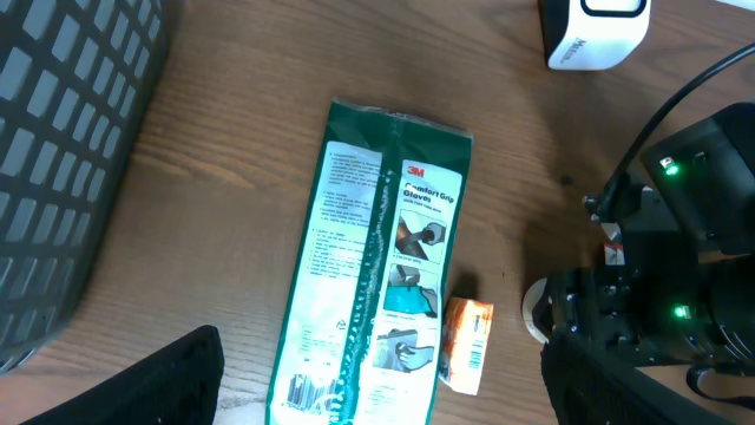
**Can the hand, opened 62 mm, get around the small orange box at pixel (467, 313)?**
yep

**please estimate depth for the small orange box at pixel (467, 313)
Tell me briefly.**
Its depth is about 323 mm.

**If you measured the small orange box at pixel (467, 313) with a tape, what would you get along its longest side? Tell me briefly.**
Roughly 75 mm at its longest.

